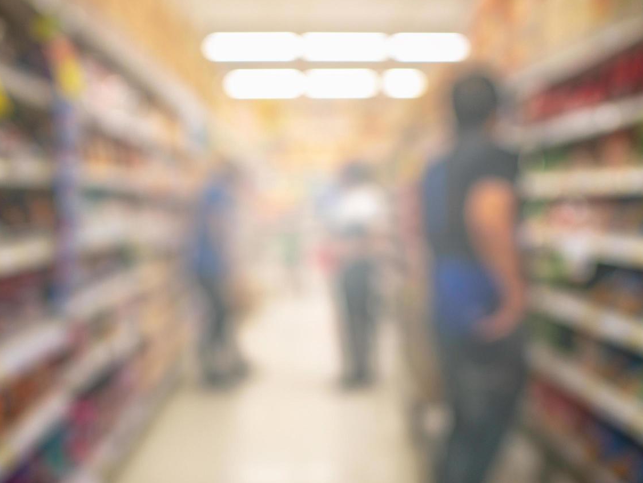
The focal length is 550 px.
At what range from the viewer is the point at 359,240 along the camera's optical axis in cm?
388

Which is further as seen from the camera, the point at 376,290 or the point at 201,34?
the point at 201,34

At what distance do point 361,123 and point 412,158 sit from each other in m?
4.70

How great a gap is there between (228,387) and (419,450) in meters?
1.60

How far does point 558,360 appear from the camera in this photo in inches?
108

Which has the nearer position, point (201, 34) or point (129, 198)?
point (129, 198)

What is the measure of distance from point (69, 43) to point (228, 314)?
2.28 m

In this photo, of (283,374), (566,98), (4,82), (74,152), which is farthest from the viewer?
(283,374)

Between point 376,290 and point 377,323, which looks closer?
point 376,290

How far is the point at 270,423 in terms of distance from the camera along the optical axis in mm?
3362

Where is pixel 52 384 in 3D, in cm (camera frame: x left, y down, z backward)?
(98, 52, -198)

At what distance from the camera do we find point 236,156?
8.00 meters

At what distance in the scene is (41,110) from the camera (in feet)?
6.57

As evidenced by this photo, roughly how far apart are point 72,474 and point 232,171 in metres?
2.32

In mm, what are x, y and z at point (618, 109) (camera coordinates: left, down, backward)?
(-1171, -522, -2210)

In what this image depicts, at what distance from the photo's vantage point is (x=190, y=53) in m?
5.08

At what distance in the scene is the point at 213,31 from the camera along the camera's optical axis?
700cm

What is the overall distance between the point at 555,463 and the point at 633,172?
1.36 m

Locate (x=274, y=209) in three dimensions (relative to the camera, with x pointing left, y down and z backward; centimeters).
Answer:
(93, -63, -1077)

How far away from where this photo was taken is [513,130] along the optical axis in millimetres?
3152

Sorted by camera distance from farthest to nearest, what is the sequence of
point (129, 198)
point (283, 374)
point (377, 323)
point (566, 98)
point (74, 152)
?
point (377, 323) > point (283, 374) > point (129, 198) > point (566, 98) > point (74, 152)

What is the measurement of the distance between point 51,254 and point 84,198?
0.88 meters

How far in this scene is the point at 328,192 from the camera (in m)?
4.56
